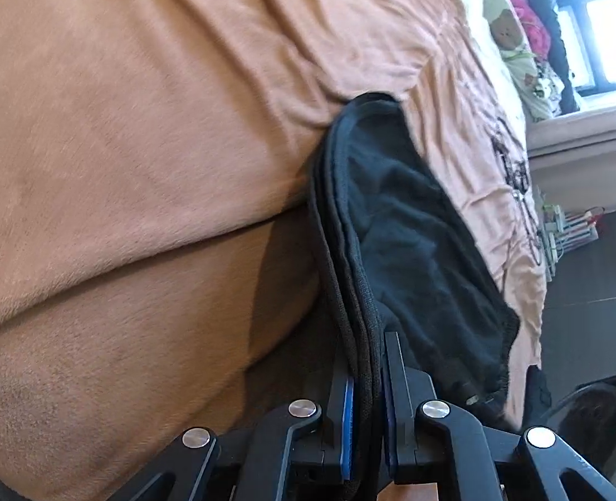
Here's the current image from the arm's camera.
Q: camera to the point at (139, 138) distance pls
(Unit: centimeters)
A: 13.3
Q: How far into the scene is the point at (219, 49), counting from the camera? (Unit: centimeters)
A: 17.0
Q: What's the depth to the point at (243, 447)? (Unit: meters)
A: 0.071
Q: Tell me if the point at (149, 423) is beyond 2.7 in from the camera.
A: Yes.
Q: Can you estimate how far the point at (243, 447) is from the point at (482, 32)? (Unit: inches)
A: 49.6
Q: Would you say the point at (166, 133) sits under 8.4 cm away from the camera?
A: No.
